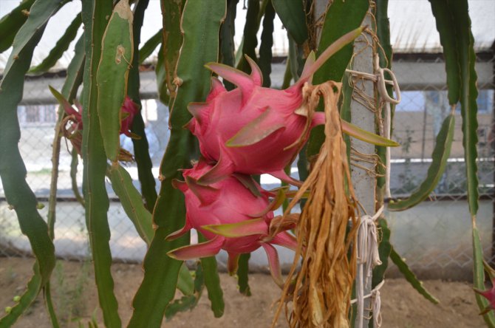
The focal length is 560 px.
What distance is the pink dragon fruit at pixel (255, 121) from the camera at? Around 48.6 cm
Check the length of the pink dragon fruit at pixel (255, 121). Around 20.0 cm
